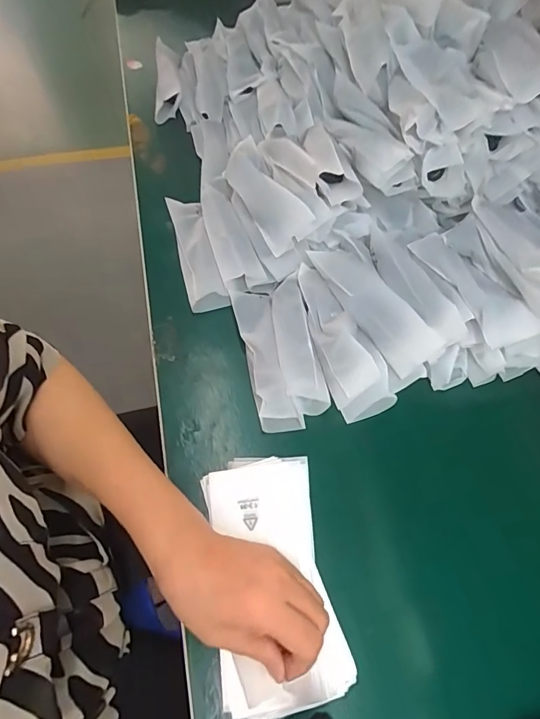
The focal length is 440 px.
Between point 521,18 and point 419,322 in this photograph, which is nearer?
point 419,322

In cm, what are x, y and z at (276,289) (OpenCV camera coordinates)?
(0.7, -7.4, 47.4)

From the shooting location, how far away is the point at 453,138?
44.1 centimetres

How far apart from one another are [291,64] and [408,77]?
170mm

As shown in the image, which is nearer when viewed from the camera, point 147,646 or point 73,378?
point 73,378

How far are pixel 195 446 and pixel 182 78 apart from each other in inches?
19.67

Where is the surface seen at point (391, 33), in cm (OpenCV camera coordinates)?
(13.2, -35.5, 48.6)

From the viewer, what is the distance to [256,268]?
0.477 m

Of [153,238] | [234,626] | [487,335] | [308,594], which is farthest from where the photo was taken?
[153,238]

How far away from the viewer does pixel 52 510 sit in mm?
382

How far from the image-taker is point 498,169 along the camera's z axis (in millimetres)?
481

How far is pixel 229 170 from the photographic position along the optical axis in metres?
0.525

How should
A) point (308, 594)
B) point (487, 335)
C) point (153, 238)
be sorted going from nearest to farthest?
point (308, 594), point (487, 335), point (153, 238)

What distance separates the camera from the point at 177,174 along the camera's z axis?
1.908 feet

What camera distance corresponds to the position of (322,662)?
0.989ft

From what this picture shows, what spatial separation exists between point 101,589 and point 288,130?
528 mm

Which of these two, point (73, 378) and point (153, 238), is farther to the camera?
point (153, 238)

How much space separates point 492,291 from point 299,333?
0.193m

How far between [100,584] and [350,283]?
360 millimetres

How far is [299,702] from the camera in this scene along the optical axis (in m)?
0.302

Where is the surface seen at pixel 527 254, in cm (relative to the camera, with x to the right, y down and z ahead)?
(23.1, -9.4, 40.1)

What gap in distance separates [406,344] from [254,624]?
0.276 metres

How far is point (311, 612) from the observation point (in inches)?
11.63
